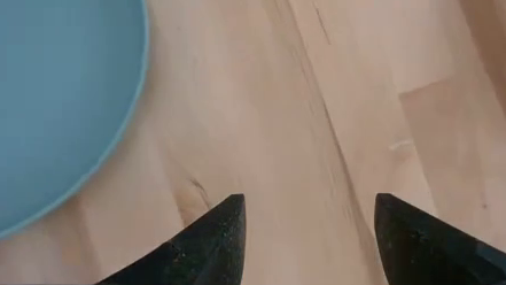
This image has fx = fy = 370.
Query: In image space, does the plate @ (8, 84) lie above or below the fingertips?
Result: above
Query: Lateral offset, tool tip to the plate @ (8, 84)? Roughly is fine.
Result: left by 134 mm
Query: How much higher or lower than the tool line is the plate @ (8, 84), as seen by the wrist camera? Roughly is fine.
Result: up by 22 mm
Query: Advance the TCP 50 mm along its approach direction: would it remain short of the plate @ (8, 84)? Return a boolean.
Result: true
